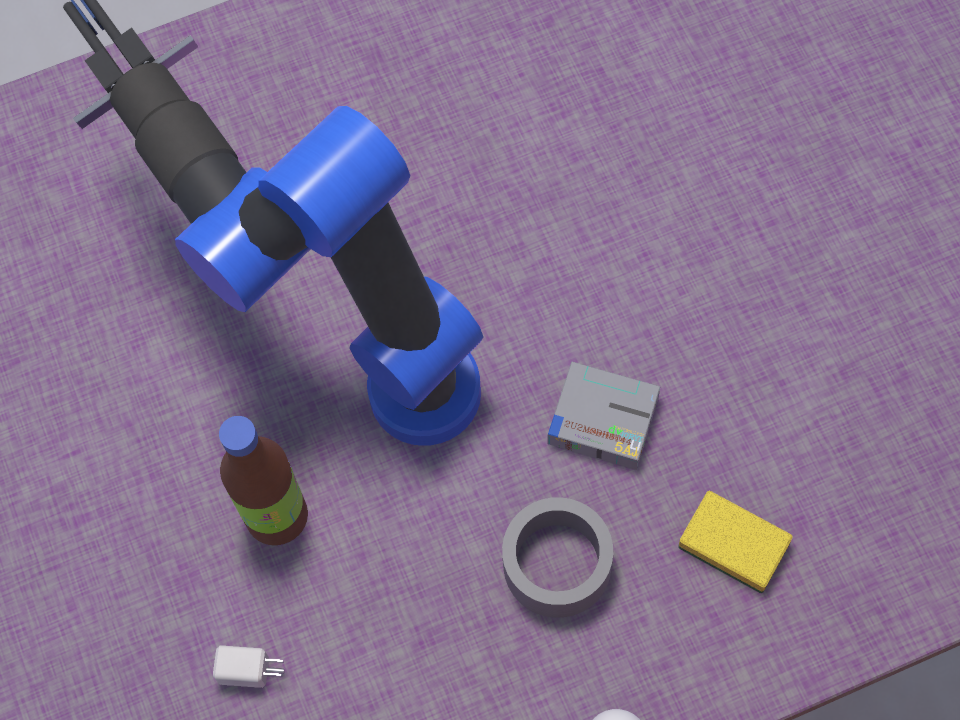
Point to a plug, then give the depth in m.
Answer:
(243, 666), 1.583 m

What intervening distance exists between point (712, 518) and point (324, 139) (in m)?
0.53

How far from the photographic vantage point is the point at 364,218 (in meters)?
1.39

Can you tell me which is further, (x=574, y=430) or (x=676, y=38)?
(x=676, y=38)

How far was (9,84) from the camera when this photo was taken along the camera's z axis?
6.093 feet

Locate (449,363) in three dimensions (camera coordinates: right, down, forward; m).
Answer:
(-0.027, 0.003, 1.570)

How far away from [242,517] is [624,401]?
373 millimetres

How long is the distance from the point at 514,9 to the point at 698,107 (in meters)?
0.23

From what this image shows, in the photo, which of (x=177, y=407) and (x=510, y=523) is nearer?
(x=510, y=523)

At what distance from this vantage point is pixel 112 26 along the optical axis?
1540mm

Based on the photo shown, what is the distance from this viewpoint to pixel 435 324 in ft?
5.07

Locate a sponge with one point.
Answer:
[735,541]

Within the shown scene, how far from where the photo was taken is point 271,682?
161.0cm

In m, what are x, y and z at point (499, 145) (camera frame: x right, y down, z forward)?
(0.020, -0.220, 1.810)

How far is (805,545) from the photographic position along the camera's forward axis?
1.64 m

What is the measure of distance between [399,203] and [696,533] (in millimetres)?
456

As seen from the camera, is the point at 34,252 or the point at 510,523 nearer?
the point at 510,523

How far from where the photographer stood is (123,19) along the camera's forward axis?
9.628ft

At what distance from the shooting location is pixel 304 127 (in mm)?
1826
